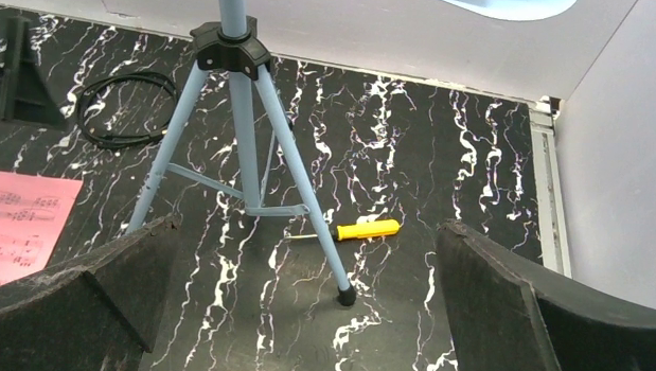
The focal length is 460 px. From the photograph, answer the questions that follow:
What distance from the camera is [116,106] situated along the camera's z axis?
691 mm

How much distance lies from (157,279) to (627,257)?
22.20 inches

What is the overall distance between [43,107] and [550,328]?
0.521 metres

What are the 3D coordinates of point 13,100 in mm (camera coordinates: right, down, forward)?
(-293, -79, 421)

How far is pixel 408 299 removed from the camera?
56.3 centimetres

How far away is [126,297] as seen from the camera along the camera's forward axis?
11.1cm

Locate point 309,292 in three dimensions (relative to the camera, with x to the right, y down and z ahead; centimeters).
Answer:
(-2.2, 12.8, 55.7)

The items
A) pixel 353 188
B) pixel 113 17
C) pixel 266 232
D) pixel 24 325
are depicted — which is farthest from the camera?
pixel 113 17

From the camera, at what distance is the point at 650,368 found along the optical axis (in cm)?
5.3

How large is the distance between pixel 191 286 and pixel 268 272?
0.092 metres

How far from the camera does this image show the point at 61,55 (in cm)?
73.8

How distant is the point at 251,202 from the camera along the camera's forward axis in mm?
560

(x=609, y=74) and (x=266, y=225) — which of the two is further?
(x=609, y=74)

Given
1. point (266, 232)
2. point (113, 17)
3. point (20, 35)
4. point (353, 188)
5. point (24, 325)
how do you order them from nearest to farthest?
point (24, 325), point (20, 35), point (266, 232), point (353, 188), point (113, 17)

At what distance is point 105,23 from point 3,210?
0.378m

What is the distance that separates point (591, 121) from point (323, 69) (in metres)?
0.421

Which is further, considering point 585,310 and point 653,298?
point 653,298

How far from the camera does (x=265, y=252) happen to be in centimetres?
58.1

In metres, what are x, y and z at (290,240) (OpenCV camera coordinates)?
(-0.048, 0.070, 0.592)

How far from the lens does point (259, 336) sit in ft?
1.720

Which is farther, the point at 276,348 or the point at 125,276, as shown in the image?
the point at 276,348

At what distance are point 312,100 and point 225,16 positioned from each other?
1.299 ft

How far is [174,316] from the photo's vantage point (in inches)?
20.79
